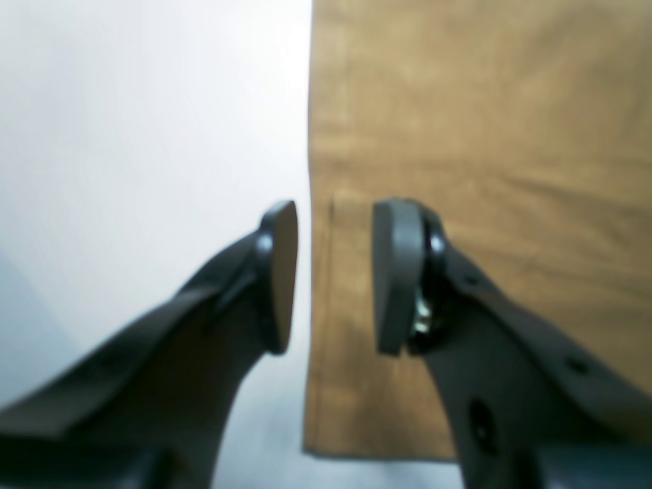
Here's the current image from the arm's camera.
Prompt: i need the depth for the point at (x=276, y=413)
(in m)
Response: 0.211 m

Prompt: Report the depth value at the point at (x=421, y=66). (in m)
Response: 0.194 m

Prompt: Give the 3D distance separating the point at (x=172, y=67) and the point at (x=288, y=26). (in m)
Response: 0.071 m

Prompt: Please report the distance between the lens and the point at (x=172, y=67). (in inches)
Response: 8.5 in

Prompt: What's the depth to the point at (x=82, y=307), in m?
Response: 0.226 m

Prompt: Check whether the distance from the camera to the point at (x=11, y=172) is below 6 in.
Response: No

